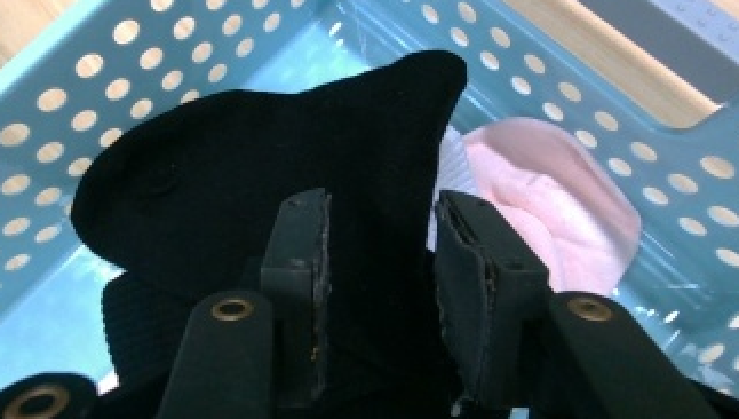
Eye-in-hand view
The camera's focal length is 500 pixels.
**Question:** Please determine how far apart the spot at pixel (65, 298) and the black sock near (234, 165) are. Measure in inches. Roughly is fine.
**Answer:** 4 inches.

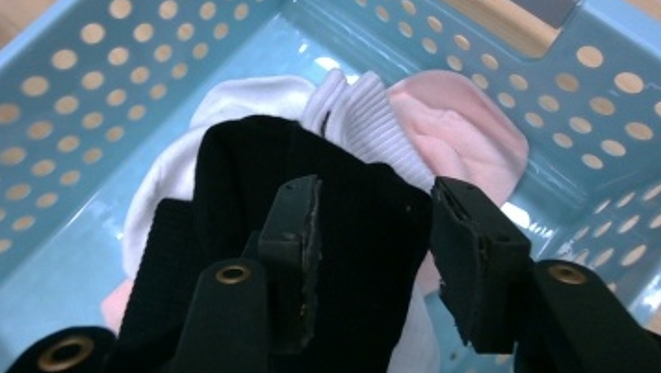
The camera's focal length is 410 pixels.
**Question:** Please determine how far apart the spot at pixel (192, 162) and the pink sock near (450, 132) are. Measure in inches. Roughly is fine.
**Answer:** 5 inches.

